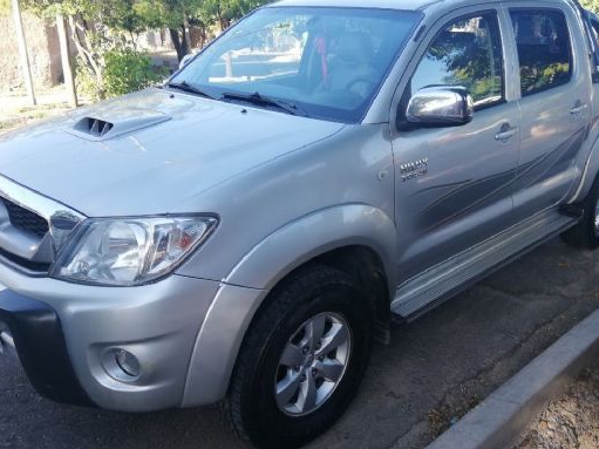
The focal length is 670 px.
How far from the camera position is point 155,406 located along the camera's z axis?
2.39 meters

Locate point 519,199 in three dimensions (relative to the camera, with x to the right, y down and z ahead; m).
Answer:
(1.31, -0.15, 3.93)

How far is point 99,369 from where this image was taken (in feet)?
7.76

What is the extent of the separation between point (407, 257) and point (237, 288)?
3.59 feet

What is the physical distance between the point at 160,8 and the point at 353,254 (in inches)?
435

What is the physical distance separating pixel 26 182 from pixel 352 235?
130cm

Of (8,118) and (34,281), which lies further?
(8,118)

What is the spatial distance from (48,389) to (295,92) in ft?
5.72

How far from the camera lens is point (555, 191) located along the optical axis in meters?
4.26

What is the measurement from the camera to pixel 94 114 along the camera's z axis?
3.23 metres

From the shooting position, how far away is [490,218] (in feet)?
12.1

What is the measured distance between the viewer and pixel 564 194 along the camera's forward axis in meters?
4.39

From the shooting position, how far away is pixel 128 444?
2.90 m

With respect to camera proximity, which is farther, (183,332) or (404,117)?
(404,117)

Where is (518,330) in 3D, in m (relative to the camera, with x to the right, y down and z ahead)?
(1.26, 0.61, 3.82)

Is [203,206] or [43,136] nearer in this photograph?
[203,206]

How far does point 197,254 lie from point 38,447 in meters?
1.28

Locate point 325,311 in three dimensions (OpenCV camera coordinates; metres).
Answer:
(0.10, 0.35, 2.70)

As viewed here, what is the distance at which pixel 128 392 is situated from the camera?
7.74 ft

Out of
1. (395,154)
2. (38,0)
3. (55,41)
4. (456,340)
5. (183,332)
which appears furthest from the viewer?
(55,41)

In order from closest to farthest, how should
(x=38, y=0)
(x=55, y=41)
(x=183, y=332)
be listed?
(x=183, y=332) < (x=38, y=0) < (x=55, y=41)

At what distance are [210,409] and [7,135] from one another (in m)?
1.63

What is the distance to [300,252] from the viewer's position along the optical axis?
2.51m
